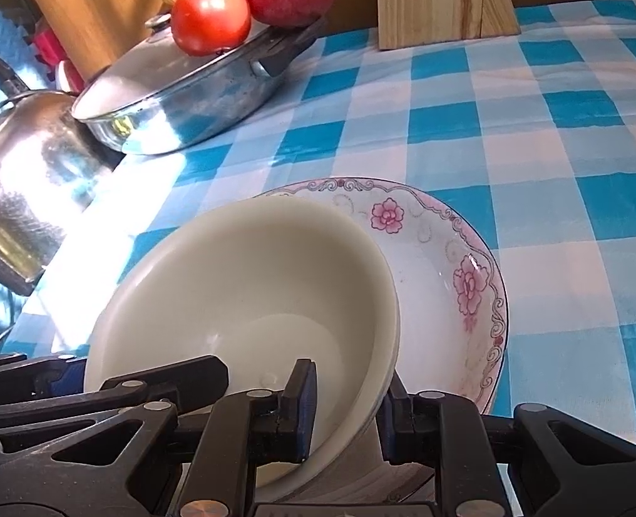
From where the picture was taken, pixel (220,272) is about 0.173 m away.
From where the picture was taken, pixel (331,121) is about 0.398 m away.
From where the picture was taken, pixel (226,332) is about 0.177 m away.
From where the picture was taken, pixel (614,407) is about 0.163 m away.
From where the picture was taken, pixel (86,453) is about 0.073 m away.
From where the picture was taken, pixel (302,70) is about 0.504 m away.
